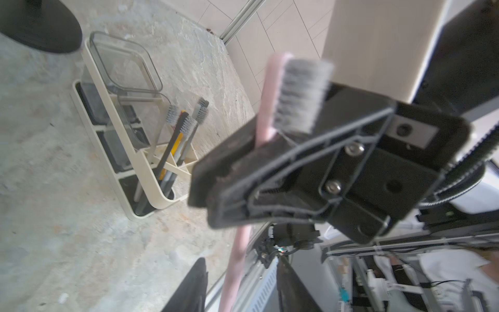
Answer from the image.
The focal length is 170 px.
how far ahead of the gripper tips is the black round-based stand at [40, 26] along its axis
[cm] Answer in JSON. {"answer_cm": 25.6}
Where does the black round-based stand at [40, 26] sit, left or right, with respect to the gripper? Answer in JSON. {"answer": "left"}
